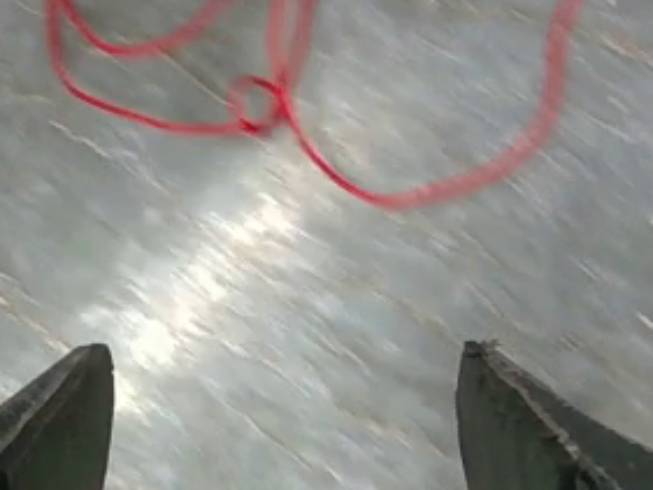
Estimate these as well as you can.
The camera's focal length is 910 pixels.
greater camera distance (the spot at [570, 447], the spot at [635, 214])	the spot at [635, 214]
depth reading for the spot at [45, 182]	28 cm
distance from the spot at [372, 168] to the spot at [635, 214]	7 cm
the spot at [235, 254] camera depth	27 cm
